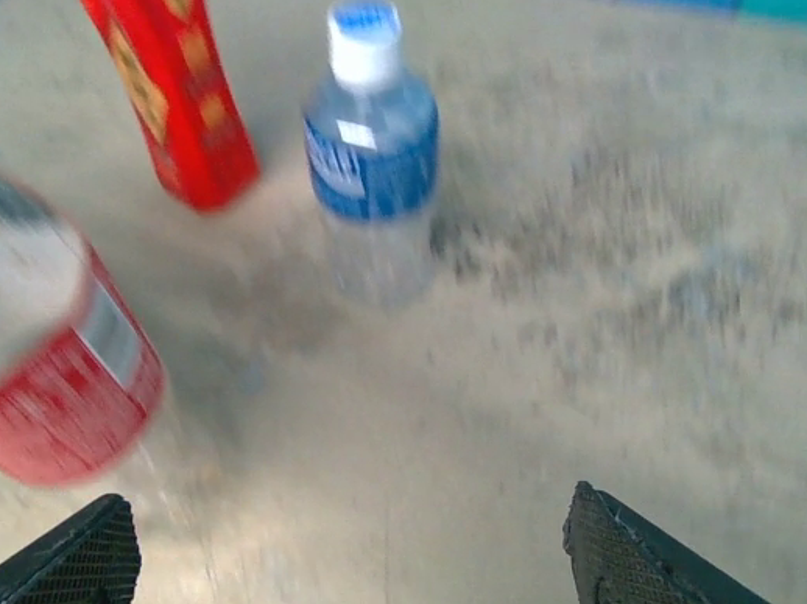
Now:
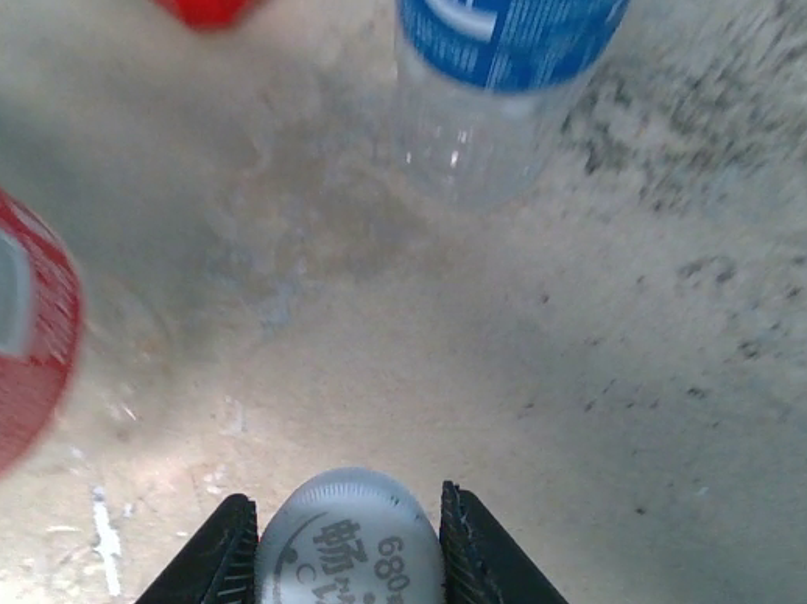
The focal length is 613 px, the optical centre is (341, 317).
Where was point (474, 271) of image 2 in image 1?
[382, 343]
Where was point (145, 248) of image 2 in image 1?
[163, 345]
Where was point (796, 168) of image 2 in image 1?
[593, 267]
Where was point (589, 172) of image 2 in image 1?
[457, 279]
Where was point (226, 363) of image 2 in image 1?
[215, 412]
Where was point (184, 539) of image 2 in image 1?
[181, 529]
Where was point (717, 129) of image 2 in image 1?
[539, 247]
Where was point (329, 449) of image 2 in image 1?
[284, 462]
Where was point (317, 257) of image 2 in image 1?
[277, 342]
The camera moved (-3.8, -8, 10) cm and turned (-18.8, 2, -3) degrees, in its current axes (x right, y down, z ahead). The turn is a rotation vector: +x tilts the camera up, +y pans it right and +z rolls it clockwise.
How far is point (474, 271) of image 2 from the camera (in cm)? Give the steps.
In image 1: (382, 343)
Lens distortion: small
Corrected for the turn = (382, 343) rotated by (18.8, -2, 3) degrees = (366, 139)
Parallax in y = 139 - 271 = -132 px
Pixels from centre = 139 - 317 = -178 px
Depth = (focal length × move down - pixels from centre × move ahead) / parallax = (613 × (-8) - (-178) × 10) / (-132) = (-4904 - (-1780)) / (-132) = -3124 / (-132) = 23.7 cm
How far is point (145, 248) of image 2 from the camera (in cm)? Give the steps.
In image 1: (163, 345)
Lens distortion: small
Corrected for the turn = (163, 345) rotated by (18.8, -2, 3) degrees = (135, 128)
Parallax in y = 128 - 248 = -120 px
Pixels from centre = 128 - 317 = -189 px
Depth = (focal length × move down - pixels from centre × move ahead) / parallax = (613 × (-8) - (-189) × 10) / (-120) = (-4904 - (-1890)) / (-120) = -3014 / (-120) = 25.1 cm
